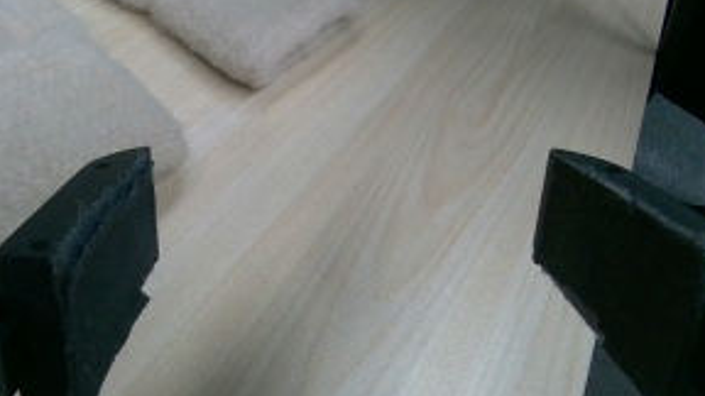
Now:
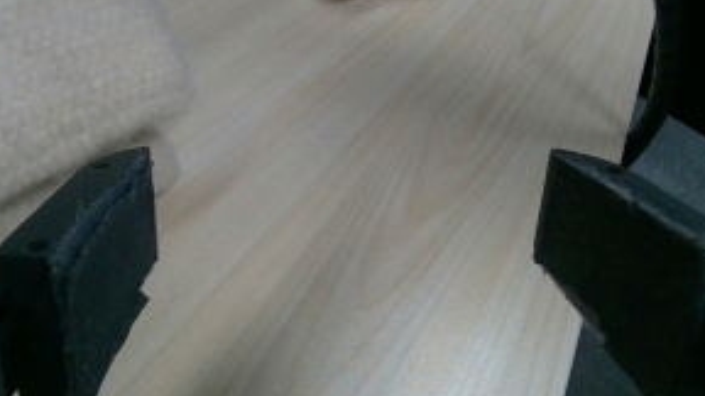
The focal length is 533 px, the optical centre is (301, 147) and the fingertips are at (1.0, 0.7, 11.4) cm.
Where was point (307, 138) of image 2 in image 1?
[317, 118]
